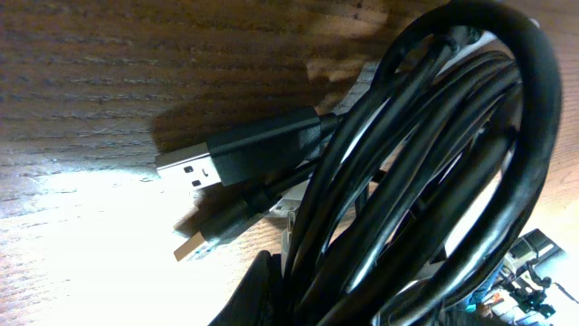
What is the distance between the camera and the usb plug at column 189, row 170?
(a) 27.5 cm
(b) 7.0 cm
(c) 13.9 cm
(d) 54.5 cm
(b) 7.0 cm
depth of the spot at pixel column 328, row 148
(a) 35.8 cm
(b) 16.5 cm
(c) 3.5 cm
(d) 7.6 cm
(d) 7.6 cm
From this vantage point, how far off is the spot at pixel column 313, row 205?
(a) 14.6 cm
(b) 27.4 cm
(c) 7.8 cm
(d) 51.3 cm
(c) 7.8 cm
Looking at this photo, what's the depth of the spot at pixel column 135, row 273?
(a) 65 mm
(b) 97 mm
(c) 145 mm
(b) 97 mm
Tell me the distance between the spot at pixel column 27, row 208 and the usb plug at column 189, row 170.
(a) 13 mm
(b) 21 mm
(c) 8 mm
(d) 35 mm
(d) 35 mm
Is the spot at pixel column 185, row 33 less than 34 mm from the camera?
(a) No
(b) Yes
(a) No
